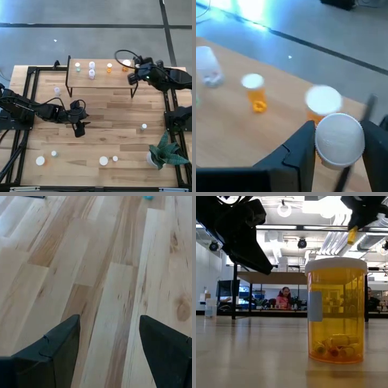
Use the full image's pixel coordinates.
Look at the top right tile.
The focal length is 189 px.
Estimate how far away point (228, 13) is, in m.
2.096
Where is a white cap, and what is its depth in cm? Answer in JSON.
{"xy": [340, 138], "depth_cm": 9.4}
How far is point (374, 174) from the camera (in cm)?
8.0
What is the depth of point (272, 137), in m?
0.262
